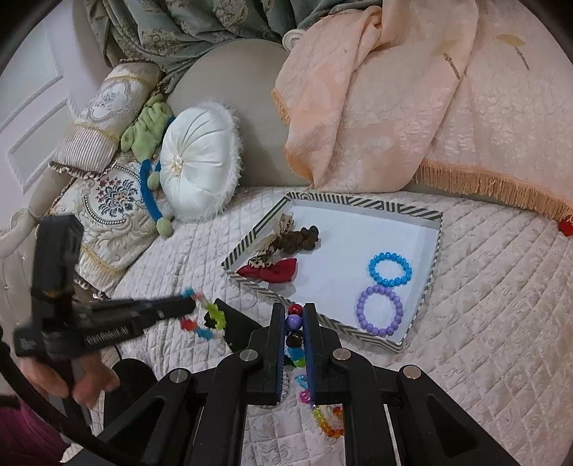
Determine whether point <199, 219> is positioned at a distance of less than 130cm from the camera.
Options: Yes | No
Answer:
Yes
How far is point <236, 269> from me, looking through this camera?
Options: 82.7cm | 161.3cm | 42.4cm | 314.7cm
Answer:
42.4cm
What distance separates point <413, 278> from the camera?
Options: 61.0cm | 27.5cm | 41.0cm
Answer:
27.5cm
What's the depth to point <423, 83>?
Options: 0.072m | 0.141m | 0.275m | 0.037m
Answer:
0.275m
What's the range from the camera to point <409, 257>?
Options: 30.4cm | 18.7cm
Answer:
30.4cm
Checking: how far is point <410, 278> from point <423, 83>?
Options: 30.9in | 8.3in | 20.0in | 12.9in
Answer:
12.9in
